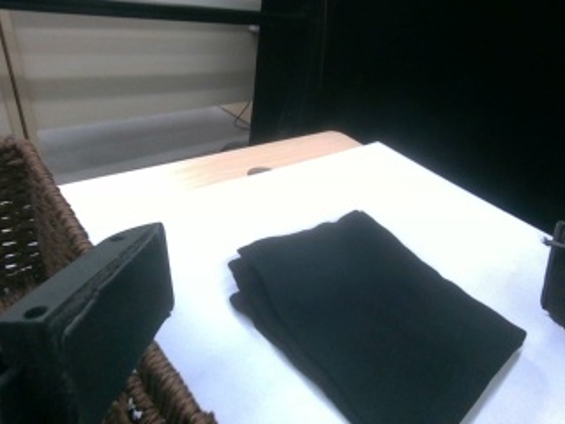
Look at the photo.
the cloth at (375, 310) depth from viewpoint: 34.4 centimetres.
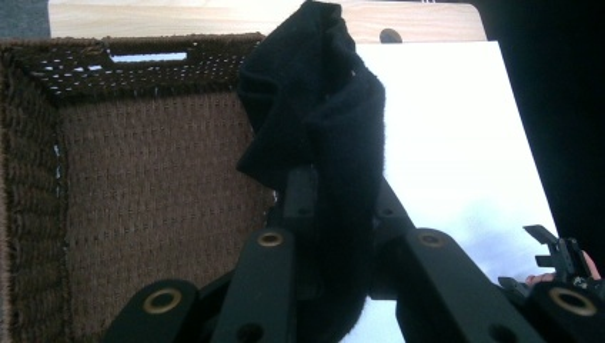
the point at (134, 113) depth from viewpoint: 40.8 centimetres.
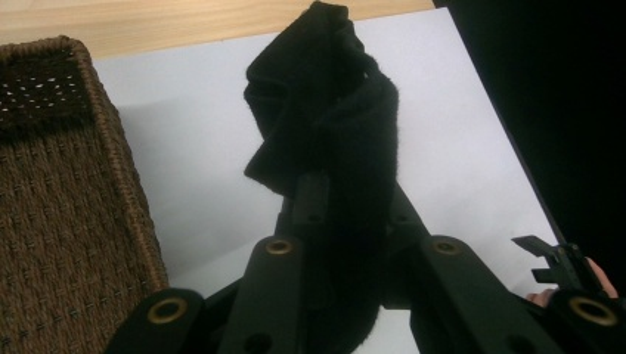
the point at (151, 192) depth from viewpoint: 33.6 centimetres.
